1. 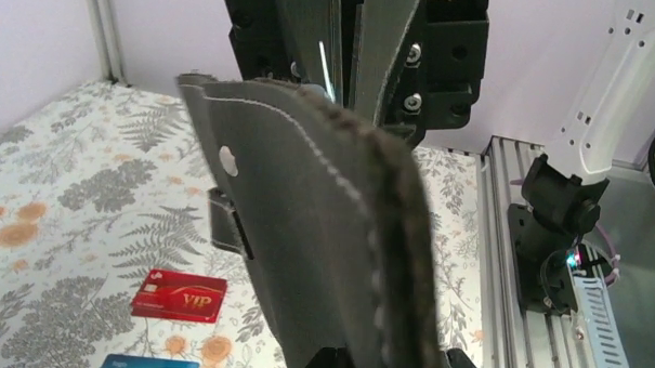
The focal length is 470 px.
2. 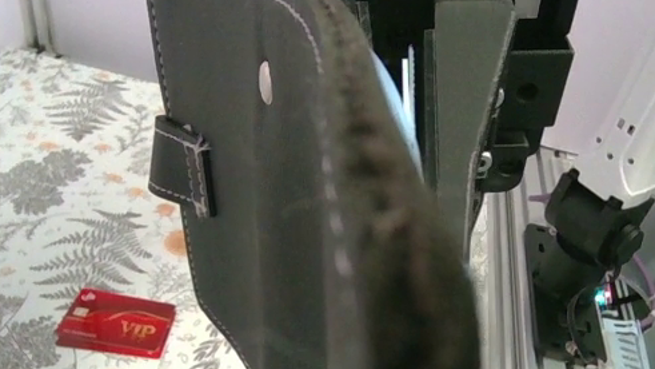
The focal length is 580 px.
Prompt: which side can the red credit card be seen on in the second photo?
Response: left

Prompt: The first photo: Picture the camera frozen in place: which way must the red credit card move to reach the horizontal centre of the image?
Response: right

